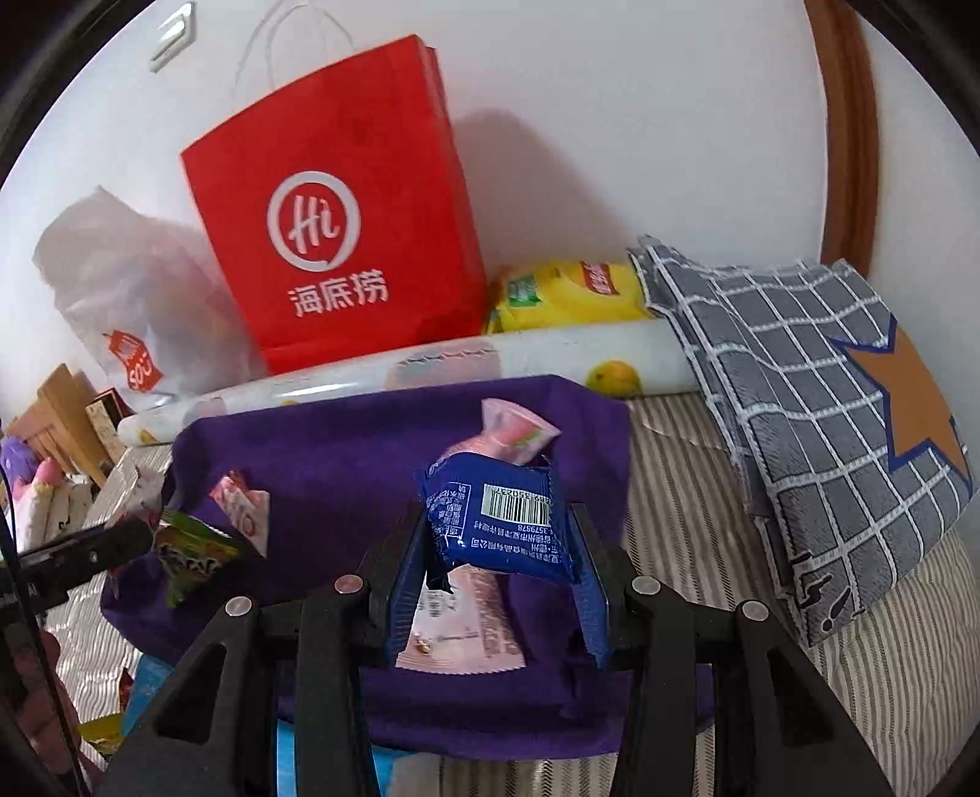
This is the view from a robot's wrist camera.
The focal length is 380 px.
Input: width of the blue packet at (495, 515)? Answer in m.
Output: I'd say 0.040 meters.
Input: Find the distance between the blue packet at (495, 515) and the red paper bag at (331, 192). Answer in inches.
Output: I get 9.9 inches.
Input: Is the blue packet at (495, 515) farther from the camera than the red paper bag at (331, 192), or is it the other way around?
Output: The red paper bag, it's more distant.
